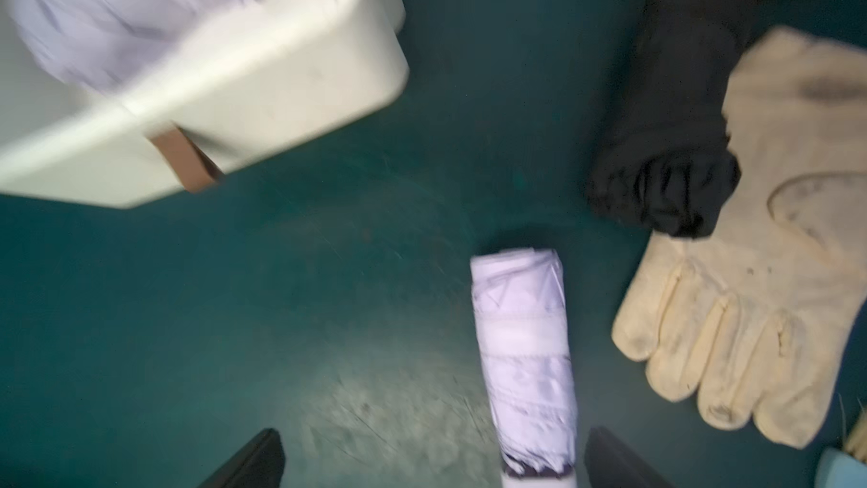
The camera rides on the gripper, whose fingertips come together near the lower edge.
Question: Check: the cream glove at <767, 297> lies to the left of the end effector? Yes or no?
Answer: no

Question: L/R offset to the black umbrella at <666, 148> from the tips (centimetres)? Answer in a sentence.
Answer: The lateral move that lines the hand up with the black umbrella at <666, 148> is 14.7 cm to the right.

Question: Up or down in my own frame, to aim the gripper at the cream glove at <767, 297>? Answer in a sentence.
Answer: In the gripper's frame, the vertical direction toward the cream glove at <767, 297> is down.

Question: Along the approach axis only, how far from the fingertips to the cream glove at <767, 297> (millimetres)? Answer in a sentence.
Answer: The approach-axis offset between the TCP and the cream glove at <767, 297> is 136 mm.

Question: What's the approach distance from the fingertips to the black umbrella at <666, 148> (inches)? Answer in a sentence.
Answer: Along where the gripper points, the separation between its tips and the black umbrella at <666, 148> is 6.2 in.

